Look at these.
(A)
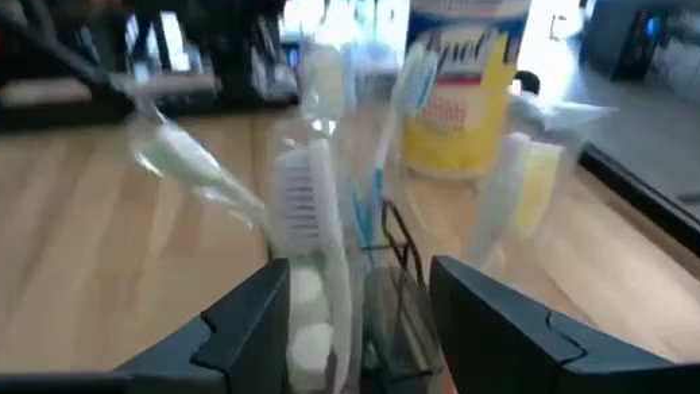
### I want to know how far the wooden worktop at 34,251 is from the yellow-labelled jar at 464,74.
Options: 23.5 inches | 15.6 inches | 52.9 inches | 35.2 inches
15.6 inches

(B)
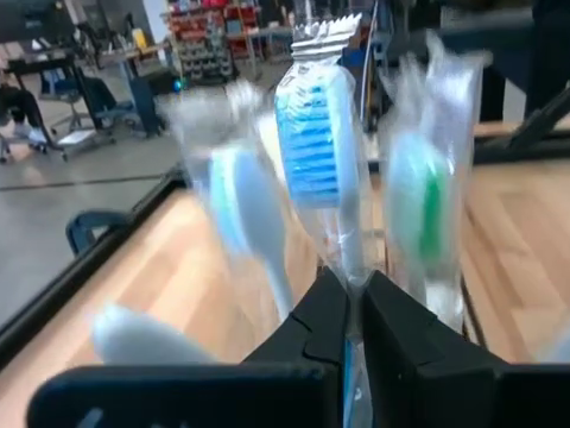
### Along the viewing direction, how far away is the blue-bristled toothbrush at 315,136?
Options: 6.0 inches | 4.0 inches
4.0 inches

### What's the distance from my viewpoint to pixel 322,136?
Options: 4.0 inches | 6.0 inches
4.0 inches

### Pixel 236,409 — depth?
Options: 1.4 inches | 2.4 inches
1.4 inches

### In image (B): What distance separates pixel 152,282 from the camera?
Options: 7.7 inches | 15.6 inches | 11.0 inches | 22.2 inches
15.6 inches

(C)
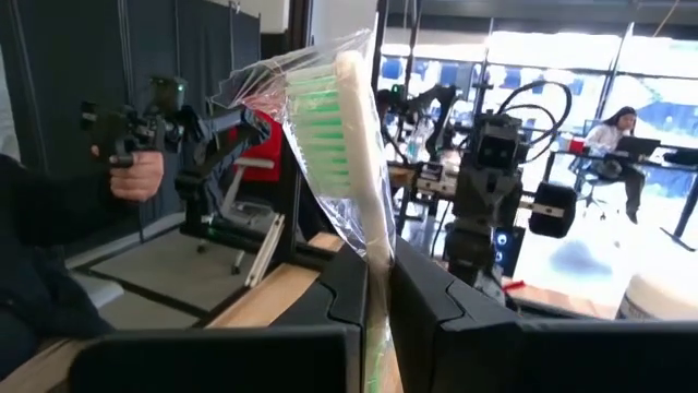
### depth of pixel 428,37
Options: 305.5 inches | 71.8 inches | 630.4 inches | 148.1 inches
148.1 inches

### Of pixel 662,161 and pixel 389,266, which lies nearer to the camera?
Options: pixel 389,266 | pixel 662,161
pixel 389,266

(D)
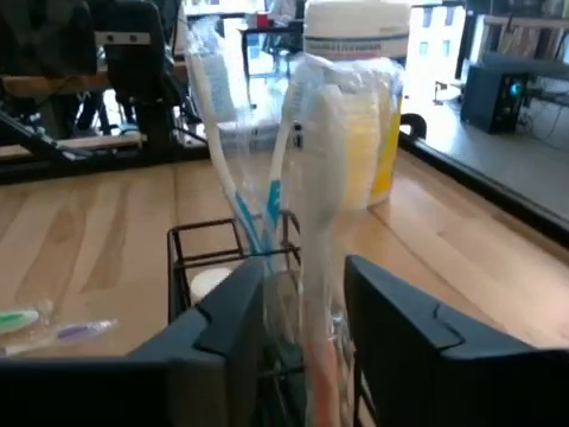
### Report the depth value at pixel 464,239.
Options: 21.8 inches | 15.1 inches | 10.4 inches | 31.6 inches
15.1 inches

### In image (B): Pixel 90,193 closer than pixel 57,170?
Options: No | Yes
Yes

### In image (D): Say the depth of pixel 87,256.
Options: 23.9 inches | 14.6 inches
14.6 inches

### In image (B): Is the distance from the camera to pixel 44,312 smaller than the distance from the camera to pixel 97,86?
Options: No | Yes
Yes

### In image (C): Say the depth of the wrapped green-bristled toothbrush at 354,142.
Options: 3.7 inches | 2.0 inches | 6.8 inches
3.7 inches

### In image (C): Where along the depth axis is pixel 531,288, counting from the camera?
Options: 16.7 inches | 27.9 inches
27.9 inches

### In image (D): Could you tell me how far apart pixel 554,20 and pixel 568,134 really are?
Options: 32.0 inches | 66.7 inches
32.0 inches

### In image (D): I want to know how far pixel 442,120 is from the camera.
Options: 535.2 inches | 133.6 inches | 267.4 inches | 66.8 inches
133.6 inches

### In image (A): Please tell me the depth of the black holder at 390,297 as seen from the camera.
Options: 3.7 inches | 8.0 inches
8.0 inches

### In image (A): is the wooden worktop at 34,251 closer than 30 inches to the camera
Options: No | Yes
Yes

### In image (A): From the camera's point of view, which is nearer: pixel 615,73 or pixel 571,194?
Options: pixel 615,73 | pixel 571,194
pixel 571,194

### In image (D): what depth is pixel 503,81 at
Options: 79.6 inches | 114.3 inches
114.3 inches

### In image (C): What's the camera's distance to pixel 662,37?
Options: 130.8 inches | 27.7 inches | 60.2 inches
130.8 inches

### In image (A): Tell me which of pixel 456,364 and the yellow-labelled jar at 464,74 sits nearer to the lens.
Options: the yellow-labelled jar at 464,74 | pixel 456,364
pixel 456,364

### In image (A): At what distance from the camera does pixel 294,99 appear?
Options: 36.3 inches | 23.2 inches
23.2 inches

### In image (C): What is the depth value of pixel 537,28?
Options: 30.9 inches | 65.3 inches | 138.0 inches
138.0 inches

